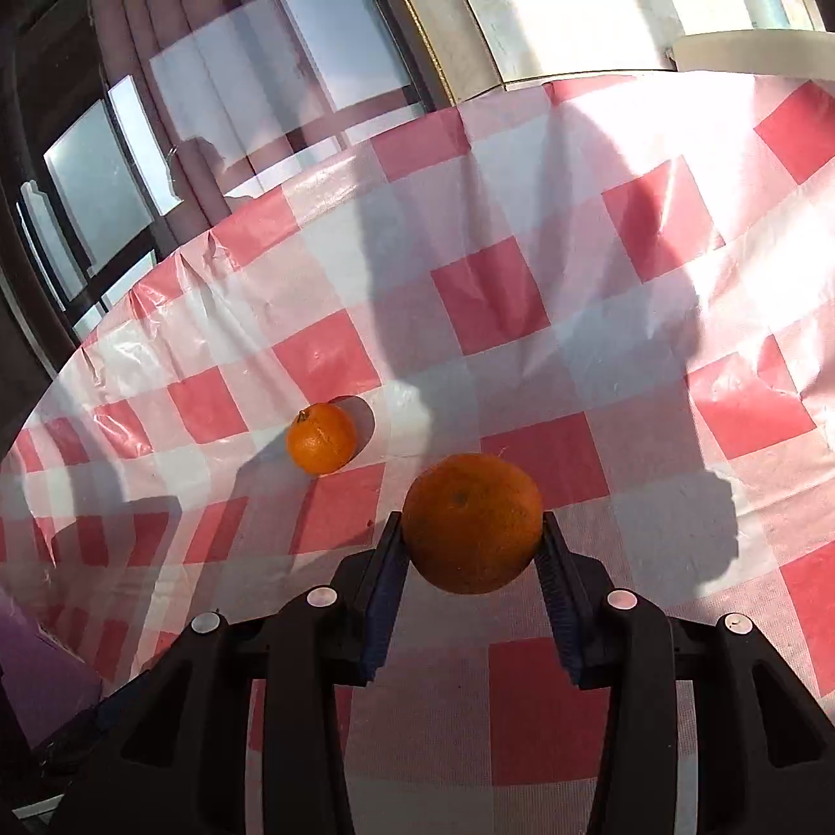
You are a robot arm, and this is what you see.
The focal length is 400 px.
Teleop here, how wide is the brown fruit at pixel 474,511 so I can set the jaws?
Maybe 3.8 cm.
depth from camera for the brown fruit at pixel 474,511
9.9 cm, roughly.
